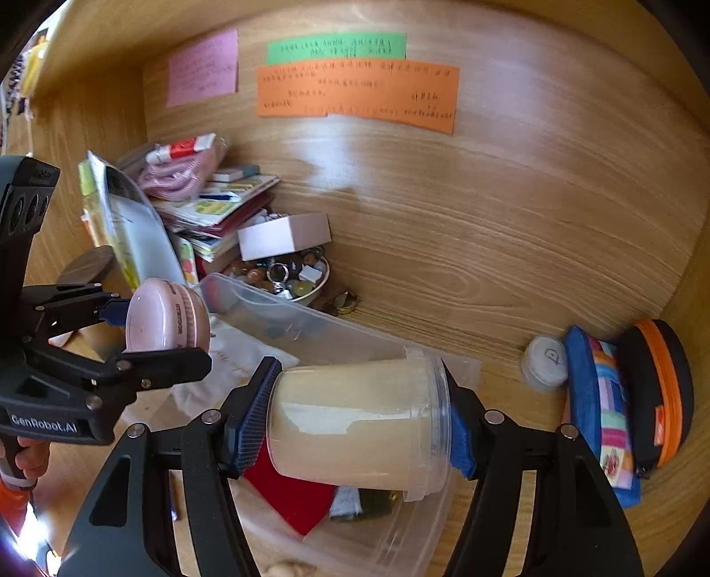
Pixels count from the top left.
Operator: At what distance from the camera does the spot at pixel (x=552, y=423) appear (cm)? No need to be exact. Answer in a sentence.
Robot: The z-distance from the camera to the spot at pixel (x=552, y=423) is 21cm.
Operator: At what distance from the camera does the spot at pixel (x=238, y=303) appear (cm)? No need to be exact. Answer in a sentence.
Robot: The z-distance from the camera to the spot at pixel (x=238, y=303) is 26cm.
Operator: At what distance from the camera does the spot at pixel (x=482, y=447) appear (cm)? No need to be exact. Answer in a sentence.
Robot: The z-distance from the camera to the spot at pixel (x=482, y=447) is 6cm.
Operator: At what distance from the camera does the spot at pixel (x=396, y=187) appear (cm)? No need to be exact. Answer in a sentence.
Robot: The z-distance from the camera to the spot at pixel (x=396, y=187) is 25cm.
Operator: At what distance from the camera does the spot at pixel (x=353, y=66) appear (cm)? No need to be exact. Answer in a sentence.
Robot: The z-distance from the camera to the spot at pixel (x=353, y=66) is 18cm.
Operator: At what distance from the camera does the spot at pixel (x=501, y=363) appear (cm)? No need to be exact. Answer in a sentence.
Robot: The z-distance from the camera to the spot at pixel (x=501, y=363) is 27cm.
